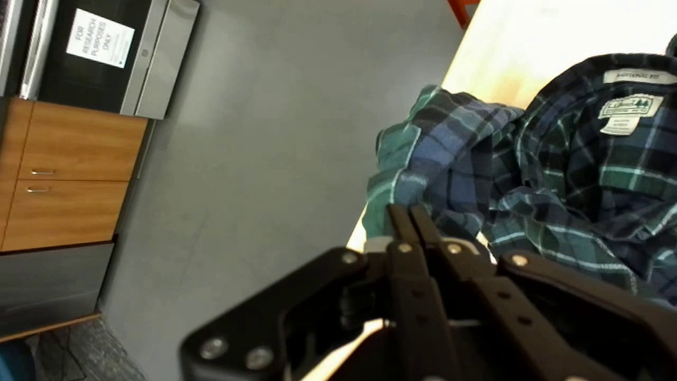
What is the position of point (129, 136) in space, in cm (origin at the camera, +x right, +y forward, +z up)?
(-137.7, 254.9, 35.9)

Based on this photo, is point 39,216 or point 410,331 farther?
point 39,216

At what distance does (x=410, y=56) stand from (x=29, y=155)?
2101mm

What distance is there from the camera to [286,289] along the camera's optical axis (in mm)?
103

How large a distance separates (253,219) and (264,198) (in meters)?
0.152

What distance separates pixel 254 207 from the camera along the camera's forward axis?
223.9 centimetres

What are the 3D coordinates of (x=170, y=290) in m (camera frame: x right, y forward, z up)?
(-1.174, 2.697, -0.691)

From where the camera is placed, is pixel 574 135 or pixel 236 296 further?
pixel 236 296

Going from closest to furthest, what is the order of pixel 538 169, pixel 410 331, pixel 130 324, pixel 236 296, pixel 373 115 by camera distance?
pixel 410 331, pixel 538 169, pixel 373 115, pixel 236 296, pixel 130 324

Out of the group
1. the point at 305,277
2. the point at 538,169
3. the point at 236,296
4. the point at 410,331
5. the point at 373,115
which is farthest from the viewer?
the point at 236,296

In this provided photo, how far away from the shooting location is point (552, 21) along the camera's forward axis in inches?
19.20

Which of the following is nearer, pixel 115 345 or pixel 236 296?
pixel 236 296

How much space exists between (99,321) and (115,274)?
1.667ft

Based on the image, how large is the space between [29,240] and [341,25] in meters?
2.274

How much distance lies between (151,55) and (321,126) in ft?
3.906

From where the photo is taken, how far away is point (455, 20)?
1.602 meters

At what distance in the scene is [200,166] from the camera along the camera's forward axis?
2493 millimetres

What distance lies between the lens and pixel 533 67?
0.499 m

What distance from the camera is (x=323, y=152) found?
77.41 inches

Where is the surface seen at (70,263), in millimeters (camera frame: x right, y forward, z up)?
(-1883, 2719, -504)

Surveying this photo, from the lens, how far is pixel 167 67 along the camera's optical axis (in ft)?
8.011

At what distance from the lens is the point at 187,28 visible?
94.94 inches

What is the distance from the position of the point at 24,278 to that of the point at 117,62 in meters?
1.547
